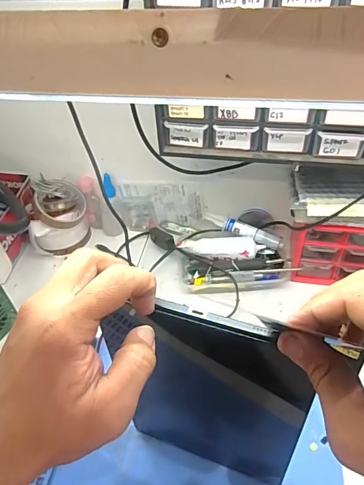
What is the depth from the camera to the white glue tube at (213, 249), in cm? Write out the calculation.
Edges: (178, 247), (256, 247)
Real span parallel to the image plane ≈ 12.2 cm
Span in the image = 256 - 178 = 78 px
Focal length ≈ 380 px
Distance from the camera = focal length × real span / span in the image = 380 × 12.2 / 78 = 59.4 cm
